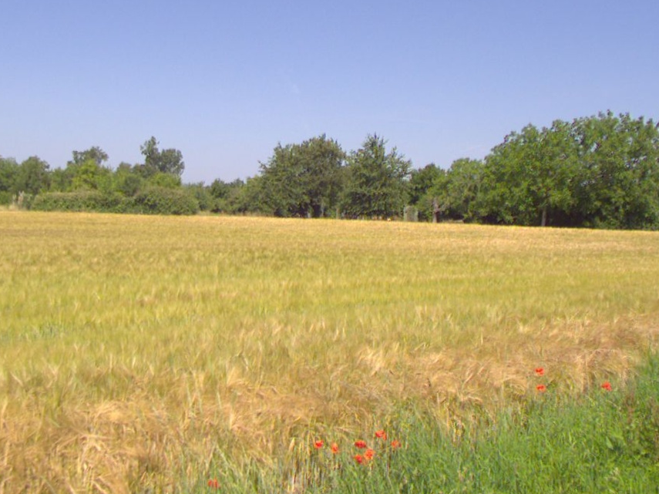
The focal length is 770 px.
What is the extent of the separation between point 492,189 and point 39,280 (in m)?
63.8

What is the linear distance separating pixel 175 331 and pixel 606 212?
67.3 m

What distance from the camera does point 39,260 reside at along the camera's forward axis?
17938 millimetres

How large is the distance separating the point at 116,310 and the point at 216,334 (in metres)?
2.43

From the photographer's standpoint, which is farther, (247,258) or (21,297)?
(247,258)

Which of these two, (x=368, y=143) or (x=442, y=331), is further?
(x=368, y=143)

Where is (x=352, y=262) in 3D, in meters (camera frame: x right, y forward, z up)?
(0.63, 22.77, -0.44)

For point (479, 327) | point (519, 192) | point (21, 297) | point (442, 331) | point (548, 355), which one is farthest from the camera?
point (519, 192)

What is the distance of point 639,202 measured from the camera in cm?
6940

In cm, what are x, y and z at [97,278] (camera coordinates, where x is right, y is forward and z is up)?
(-464, 1485, -61)

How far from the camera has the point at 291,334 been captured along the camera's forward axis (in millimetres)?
8678

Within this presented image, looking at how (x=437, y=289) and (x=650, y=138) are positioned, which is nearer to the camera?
(x=437, y=289)

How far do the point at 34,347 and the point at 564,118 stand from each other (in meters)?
71.7

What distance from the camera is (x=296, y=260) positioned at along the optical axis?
23.2 m

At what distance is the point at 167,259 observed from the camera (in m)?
20.4

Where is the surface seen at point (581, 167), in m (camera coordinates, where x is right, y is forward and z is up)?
(20.94, 68.52, 6.49)

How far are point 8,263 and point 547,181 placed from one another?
60743 mm

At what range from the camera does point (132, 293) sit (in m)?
13.1

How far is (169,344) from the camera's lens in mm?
8089

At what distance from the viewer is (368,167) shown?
75972 mm

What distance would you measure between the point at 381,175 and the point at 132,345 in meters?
68.2

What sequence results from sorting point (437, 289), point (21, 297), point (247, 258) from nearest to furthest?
point (21, 297)
point (437, 289)
point (247, 258)

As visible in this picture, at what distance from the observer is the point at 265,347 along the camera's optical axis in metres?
7.88
